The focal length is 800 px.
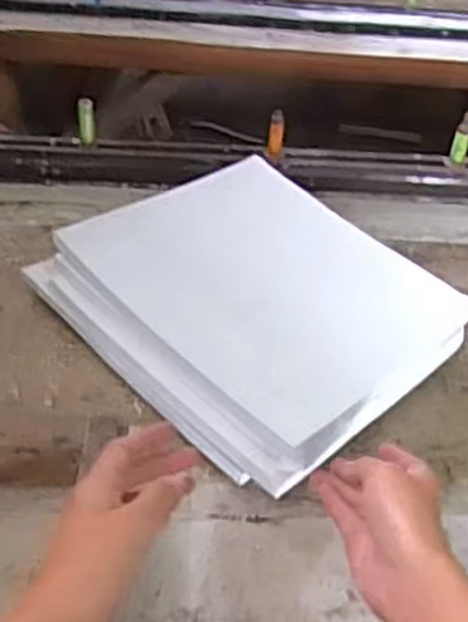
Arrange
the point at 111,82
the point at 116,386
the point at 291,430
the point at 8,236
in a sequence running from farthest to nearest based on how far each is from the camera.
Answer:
the point at 111,82
the point at 8,236
the point at 116,386
the point at 291,430

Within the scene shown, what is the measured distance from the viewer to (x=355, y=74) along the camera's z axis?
3.855 ft

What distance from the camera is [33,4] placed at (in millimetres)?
1079

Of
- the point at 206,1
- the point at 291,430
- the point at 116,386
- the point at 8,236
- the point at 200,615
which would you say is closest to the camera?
the point at 200,615

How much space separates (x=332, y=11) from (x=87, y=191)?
503 mm

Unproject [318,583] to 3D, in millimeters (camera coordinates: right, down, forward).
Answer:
(54, 173, 507)

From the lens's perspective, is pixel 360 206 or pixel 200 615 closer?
pixel 200 615

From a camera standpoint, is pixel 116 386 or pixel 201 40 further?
pixel 201 40

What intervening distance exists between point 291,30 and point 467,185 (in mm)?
419

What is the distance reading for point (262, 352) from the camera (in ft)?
1.953

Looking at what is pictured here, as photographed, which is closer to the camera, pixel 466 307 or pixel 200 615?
pixel 200 615

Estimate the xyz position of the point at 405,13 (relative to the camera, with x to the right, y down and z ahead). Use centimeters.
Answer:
(23.5, -40.8, 109.2)

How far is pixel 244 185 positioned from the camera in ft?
2.385

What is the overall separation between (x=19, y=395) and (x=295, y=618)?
262 mm

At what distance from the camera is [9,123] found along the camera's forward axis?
1.234m

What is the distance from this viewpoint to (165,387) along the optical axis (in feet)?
1.946

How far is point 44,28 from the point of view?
1.078 metres

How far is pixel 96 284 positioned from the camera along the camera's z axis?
641mm

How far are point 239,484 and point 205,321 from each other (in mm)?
132

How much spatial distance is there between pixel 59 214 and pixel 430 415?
40.0cm

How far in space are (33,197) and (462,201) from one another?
441 millimetres

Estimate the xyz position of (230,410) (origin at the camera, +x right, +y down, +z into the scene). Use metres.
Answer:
(-0.002, 0.070, 0.563)

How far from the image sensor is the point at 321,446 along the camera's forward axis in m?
0.546
